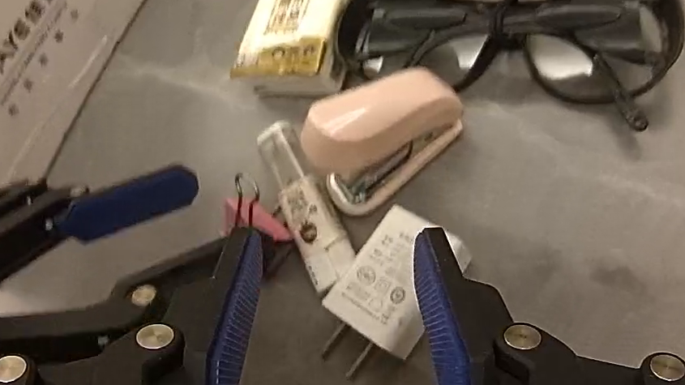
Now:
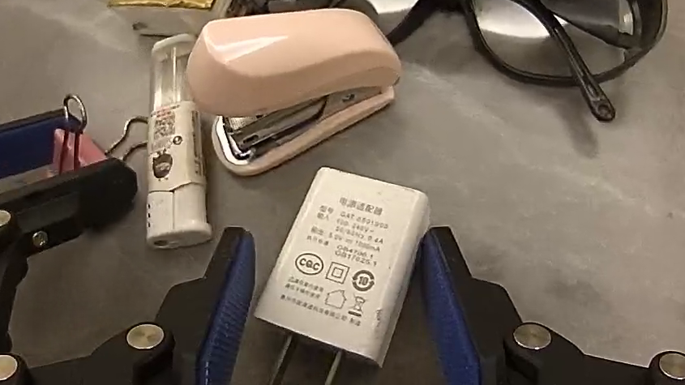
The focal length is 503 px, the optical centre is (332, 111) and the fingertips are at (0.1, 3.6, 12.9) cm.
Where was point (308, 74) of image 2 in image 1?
[395, 129]
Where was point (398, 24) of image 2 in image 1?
[469, 69]
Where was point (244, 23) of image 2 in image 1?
[343, 98]
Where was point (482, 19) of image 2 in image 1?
[536, 56]
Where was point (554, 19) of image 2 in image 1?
[591, 50]
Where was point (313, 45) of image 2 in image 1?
[395, 106]
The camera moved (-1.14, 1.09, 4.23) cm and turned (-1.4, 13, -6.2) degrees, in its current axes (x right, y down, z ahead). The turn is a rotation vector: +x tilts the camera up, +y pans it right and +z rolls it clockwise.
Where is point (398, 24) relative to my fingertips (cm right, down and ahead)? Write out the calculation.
Match in image 1: (469, 69)
Lens distortion: too large to triangulate
Estimated depth ≈ 16.9 cm
Right of the camera = (x - centre x) · depth / focal length = (398 - 332) · 16.9 / 503 = 2.2 cm
Down from the camera = (y - centre y) · depth / focal length = (24 - 111) · 16.9 / 503 = -2.9 cm
Offset = (right, down, depth) - fingertips = (2.2, -2.9, 16.9) - (0.1, 3.6, 12.9) = (2.1, -6.5, 4.0) cm
Between the fingers? no
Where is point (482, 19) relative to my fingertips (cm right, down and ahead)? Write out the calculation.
Match in image 1: (536, 56)
Lens distortion: too large to triangulate
Estimated depth ≈ 16.5 cm
Right of the camera ≈ 5.2 cm
Down from the camera ≈ -3.1 cm
Offset = (right, down, depth) - fingertips = (5.2, -3.1, 16.5) - (0.1, 3.6, 12.9) = (5.1, -6.7, 3.6) cm
Between the fingers? no
